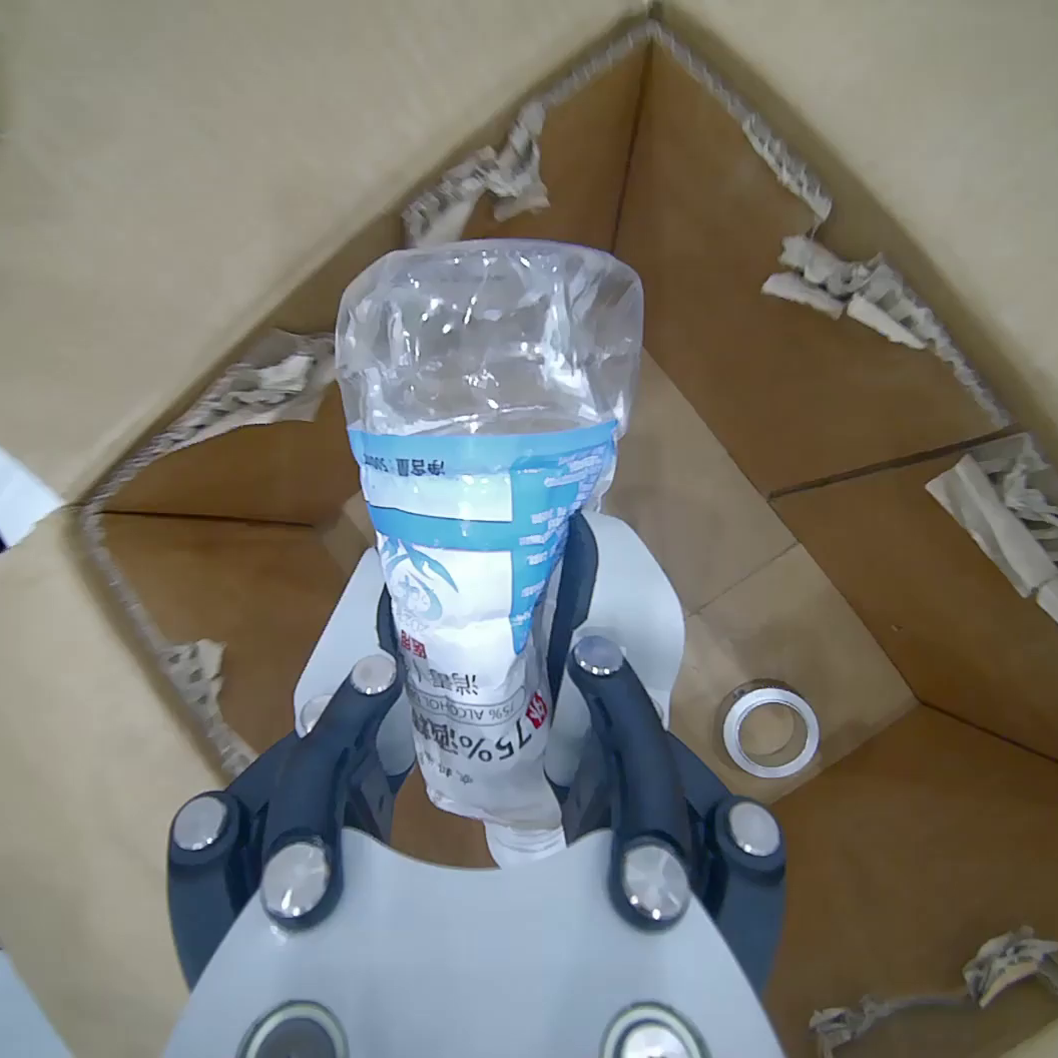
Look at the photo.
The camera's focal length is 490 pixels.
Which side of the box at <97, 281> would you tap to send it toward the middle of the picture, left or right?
left

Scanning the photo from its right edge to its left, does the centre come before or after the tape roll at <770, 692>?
after

